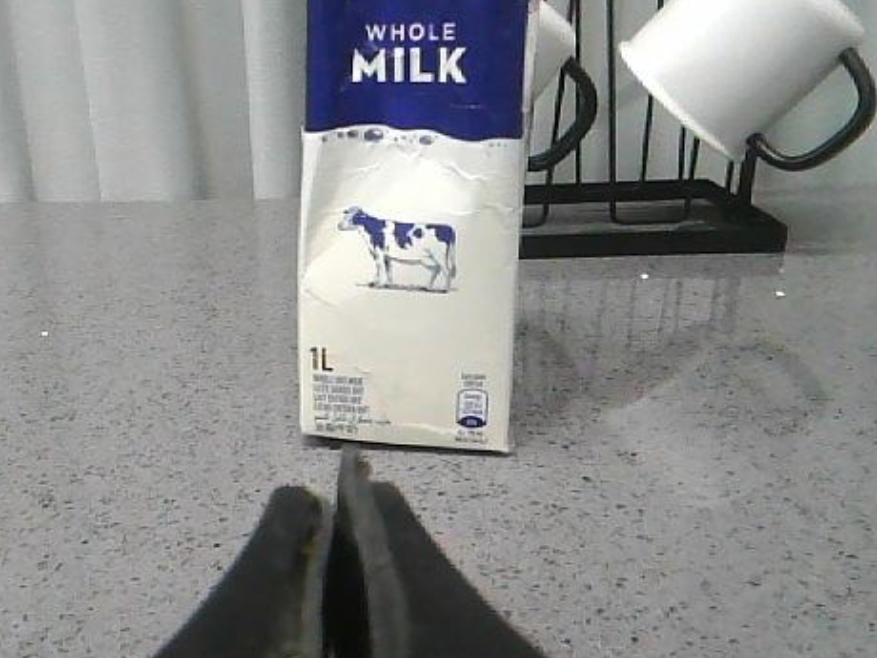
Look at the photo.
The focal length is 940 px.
Measuring the gap starting at the gripper and ending at the cup, which direction would the ruler point, from the camera's view, left or right?

Right

If the cup were shoved to the left across the picture, would it head toward the edge or the middle?

The middle

